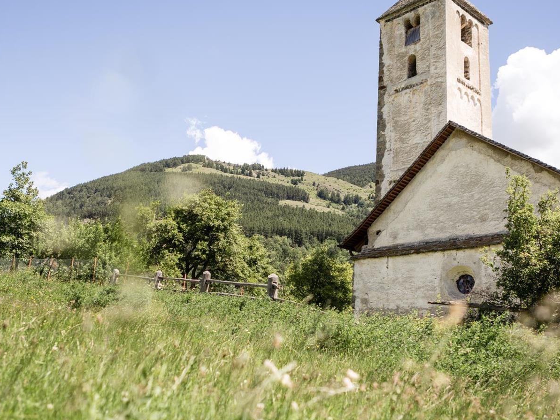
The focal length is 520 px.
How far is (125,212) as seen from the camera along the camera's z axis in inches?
2240

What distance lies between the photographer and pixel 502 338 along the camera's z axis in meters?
8.68

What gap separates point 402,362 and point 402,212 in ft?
43.7

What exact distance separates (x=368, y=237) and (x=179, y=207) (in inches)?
1034

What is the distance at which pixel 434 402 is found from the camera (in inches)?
154

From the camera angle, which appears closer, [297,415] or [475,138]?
[297,415]

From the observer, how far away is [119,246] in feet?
182

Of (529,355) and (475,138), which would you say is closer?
(529,355)

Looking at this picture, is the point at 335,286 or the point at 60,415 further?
the point at 335,286

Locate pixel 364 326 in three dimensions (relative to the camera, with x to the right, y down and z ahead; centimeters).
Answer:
(168, 233, 1036)

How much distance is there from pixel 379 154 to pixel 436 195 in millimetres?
10609

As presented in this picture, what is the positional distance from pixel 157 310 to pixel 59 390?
7.68m

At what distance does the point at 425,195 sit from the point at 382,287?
3692 mm

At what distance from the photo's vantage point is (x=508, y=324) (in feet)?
35.3

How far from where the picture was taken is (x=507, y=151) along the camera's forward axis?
16970 millimetres

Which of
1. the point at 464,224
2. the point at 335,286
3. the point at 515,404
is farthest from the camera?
the point at 335,286

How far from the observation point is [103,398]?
245 centimetres

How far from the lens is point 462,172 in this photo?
59.1 ft

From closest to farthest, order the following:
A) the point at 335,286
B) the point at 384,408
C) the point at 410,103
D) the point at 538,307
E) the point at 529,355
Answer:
the point at 384,408
the point at 529,355
the point at 538,307
the point at 410,103
the point at 335,286

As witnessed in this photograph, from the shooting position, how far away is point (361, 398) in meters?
3.68

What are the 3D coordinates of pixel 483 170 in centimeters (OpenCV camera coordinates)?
(687, -133, 1747)

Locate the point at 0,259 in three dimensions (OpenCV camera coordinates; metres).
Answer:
(-18.81, 3.32, 35.05)

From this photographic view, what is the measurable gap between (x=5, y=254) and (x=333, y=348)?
3857 cm
